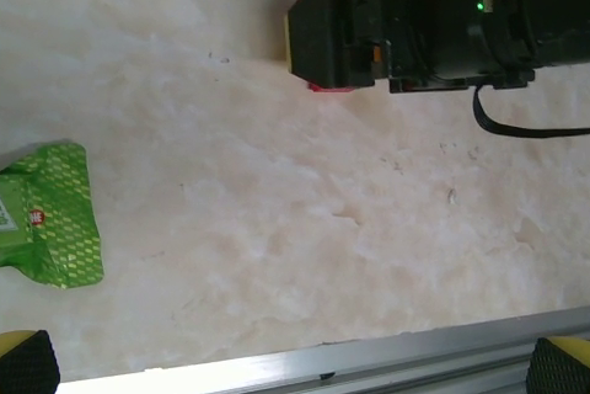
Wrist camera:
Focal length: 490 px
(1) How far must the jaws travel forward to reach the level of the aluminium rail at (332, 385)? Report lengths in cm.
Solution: Looks like 15.4 cm.
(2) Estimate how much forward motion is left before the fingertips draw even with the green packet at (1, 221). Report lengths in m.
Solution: It's 0.105 m.
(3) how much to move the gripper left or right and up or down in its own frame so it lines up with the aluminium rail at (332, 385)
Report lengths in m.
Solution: Shift 0.027 m right and 0.185 m down.
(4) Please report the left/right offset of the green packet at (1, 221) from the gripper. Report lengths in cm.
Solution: Roughly 12.3 cm left.
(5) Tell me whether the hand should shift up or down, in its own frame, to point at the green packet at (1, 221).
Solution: It's down in the gripper's frame.
